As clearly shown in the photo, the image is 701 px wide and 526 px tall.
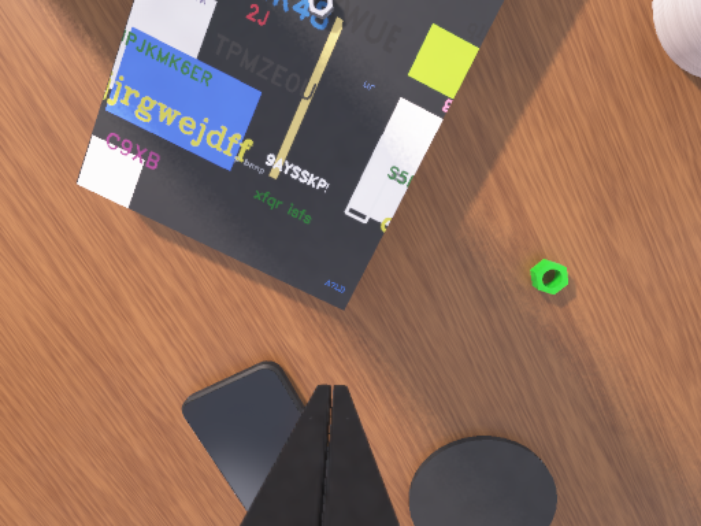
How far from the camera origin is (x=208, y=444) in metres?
0.252

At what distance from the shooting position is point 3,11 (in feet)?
0.678

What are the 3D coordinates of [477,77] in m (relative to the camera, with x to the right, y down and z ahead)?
(0.064, -0.093, 0.206)

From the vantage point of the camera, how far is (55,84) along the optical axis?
214mm

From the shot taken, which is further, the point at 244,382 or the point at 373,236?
the point at 244,382

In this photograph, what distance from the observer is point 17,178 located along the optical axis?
226 mm

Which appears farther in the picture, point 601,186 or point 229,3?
point 601,186

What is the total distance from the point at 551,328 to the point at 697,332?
0.268 feet

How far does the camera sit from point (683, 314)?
0.756 ft

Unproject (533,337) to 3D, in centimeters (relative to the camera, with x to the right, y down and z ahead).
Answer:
(10.6, 4.3, 23.7)

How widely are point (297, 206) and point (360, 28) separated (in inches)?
3.27

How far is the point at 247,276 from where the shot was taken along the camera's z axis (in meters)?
0.235

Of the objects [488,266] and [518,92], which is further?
[488,266]

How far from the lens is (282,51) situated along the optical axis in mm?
182

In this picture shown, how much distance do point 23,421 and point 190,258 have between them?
16.0cm

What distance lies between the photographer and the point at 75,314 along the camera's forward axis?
24.4cm

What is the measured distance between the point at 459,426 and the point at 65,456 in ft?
0.837
